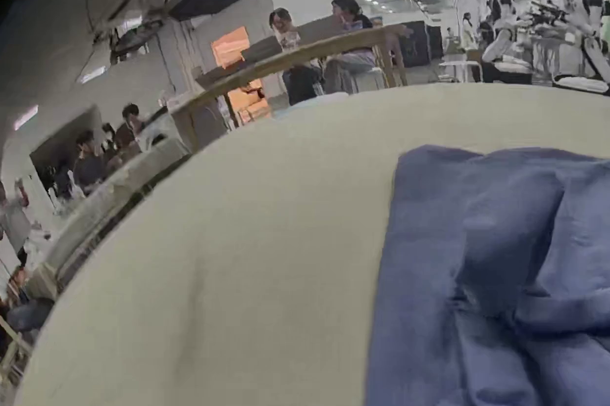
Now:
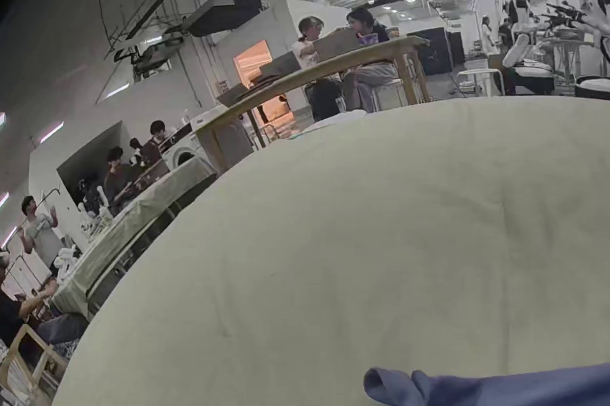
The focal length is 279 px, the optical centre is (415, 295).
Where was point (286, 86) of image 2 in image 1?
[265, 69]
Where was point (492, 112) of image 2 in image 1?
[476, 96]
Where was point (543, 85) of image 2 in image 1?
[521, 81]
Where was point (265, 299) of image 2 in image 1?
[260, 243]
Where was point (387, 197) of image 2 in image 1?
[383, 157]
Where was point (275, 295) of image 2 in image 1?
[272, 238]
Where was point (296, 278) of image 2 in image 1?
[295, 222]
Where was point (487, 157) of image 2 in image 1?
[476, 129]
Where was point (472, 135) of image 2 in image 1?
[460, 112]
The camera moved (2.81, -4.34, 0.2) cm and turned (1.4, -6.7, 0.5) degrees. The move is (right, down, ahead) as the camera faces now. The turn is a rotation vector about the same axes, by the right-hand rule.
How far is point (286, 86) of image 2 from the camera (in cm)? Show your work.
Match in image 1: (265, 69)
Lens distortion: too large to triangulate
Depth by eye: about 124.0 cm
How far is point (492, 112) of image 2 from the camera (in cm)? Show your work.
Match in image 1: (476, 96)
Lens distortion: too large to triangulate
Depth by eye: about 50.1 cm
